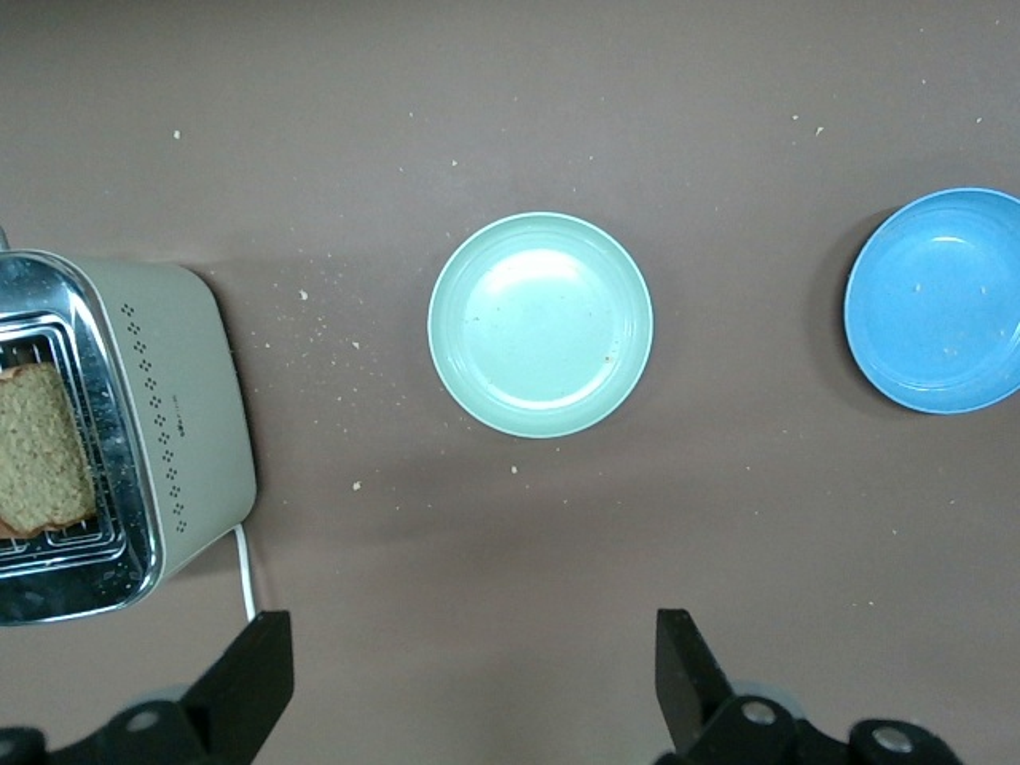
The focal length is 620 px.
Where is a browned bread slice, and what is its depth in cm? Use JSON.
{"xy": [48, 494], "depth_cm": 40.6}
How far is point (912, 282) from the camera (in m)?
0.55
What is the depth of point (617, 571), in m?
0.60
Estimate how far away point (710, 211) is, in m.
0.55
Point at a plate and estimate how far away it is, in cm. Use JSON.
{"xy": [539, 311], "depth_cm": 55.8}
